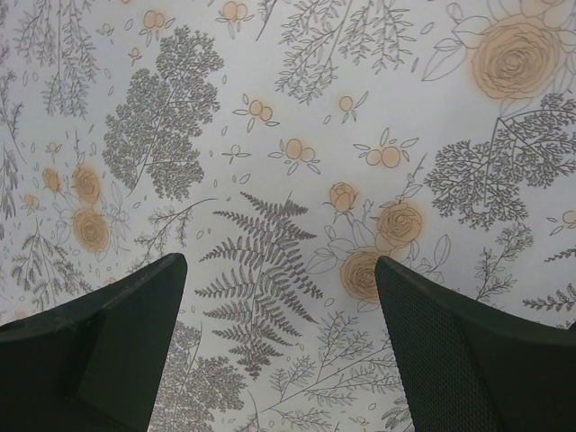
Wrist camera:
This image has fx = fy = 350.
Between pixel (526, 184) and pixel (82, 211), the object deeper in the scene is pixel (82, 211).
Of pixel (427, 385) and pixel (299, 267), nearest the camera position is pixel (427, 385).
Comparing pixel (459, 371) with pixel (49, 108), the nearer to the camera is pixel (459, 371).
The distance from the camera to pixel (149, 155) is 10.5 inches.
